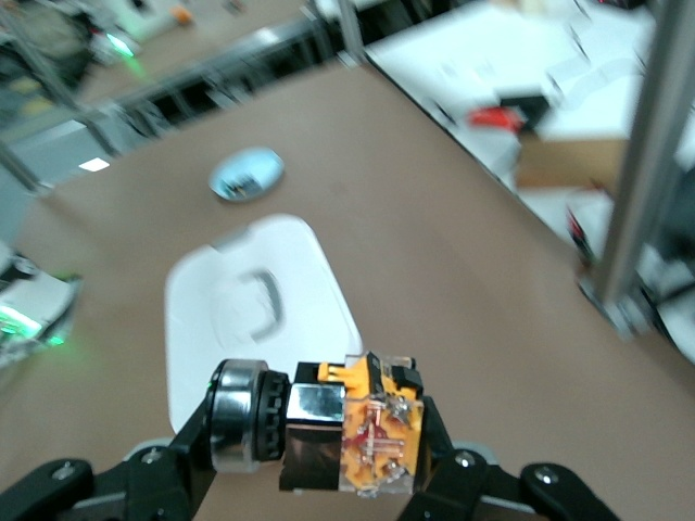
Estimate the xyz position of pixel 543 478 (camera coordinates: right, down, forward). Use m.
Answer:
(0.047, 0.053, 0.101)

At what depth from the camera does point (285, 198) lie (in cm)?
98.0

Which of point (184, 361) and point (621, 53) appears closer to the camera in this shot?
point (184, 361)

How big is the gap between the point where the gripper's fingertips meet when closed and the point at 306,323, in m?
0.35

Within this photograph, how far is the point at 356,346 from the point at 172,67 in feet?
6.42

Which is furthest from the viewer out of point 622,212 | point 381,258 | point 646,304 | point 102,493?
point 381,258

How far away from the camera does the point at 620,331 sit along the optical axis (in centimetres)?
56.5

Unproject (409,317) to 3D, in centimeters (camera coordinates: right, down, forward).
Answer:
(9.5, 8.8, 67.0)

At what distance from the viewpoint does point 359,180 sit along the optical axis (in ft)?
3.12

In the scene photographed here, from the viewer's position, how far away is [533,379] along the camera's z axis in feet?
1.81

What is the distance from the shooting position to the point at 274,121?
126.9cm

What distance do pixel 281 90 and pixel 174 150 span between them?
1.327ft

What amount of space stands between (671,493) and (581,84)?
88.1 cm

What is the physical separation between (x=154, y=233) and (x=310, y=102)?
24.16 inches

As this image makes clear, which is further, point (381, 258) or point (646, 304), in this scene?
point (381, 258)

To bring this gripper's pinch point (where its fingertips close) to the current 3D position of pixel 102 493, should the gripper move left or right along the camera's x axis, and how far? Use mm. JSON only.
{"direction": "left", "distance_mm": 52}

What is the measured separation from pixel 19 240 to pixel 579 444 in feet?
4.68

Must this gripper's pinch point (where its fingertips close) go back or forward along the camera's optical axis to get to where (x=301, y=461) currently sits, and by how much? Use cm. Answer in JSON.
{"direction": "back", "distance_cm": 3.8}

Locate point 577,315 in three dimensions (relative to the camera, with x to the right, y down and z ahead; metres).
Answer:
(0.325, 0.076, 0.598)

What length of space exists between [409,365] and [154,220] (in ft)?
3.48

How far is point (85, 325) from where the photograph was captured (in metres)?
0.86

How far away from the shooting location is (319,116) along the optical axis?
121.0cm

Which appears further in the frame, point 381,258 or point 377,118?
point 377,118

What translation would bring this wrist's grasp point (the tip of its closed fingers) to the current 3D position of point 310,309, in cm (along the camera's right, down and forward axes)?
(-3.9, -0.1, 35.6)

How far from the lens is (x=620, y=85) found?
93.9 centimetres

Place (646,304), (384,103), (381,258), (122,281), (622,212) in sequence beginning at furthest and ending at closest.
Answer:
(384,103), (122,281), (381,258), (646,304), (622,212)

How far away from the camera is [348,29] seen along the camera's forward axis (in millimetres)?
1371
